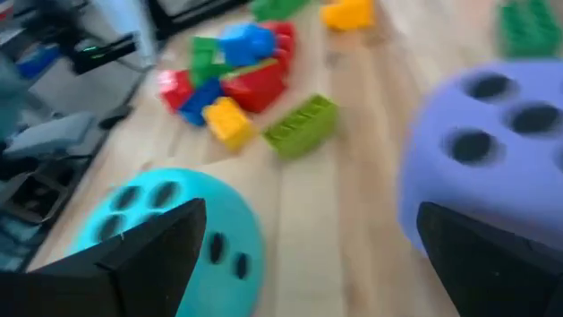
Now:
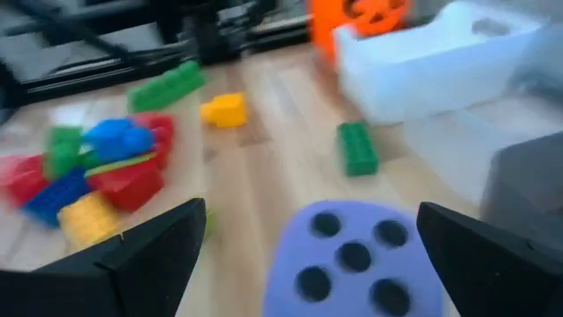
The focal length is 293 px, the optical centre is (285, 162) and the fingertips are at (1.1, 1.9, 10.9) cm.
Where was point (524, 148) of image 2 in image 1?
out of view
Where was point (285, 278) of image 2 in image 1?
[430, 142]
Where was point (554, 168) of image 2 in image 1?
out of view
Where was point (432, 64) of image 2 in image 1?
out of view
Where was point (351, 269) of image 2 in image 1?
[529, 130]
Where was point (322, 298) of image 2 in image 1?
[485, 163]
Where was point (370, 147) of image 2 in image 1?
[550, 21]
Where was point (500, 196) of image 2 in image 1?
out of view
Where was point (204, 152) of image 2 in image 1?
[325, 58]
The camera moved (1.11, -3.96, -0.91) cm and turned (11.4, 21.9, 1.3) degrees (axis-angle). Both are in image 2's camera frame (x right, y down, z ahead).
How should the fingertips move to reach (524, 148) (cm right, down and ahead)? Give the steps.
In image 1: out of view, so can't triangulate
Depth ≈ 17.9 cm
Right of the camera ≈ 14.8 cm
Down from the camera ≈ -0.9 cm
Offset = (right, down, depth) − fingertips = (14.8, -0.9, 17.9) − (1.1, 1.9, 10.9) = (13.7, -2.8, 7.0) cm
Is that point where the fingertips would close? no
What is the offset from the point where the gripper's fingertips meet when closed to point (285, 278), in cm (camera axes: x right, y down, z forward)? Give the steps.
In image 1: (430, 142)
Lens distortion: small
With the camera's turn undone = (430, 142) rotated by (-11.4, -21.9, -1.3) degrees = (308, 199)
Shift in y = 199 − 278 = -79 px
Pixels from centre = 199 − 162 = 37 px
Depth = (focal length × move down − pixels from centre × move ahead) ÷ shift = (293 × (-3.96) − 37 × (-0.91)) ÷ (-79) = (-1160.28 − (-33.67)) ÷ (-79) = -1126.61 ÷ (-79) = 14.3 cm
Right of the camera = (x − centre x) × depth ÷ focal length = (285 − 285) × 14.3 ÷ 293 = 0.0 cm
Down from the camera = (y − centre y) × depth ÷ focal length = (278 − 162) × 14.3 ÷ 293 = 5.7 cm
Offset = (right, down, depth) − fingertips = (0.0, 5.7, 14.3) − (1.1, 1.9, 10.9) = (-1.1, 3.8, 3.4) cm
Is that point where the fingertips would close? no
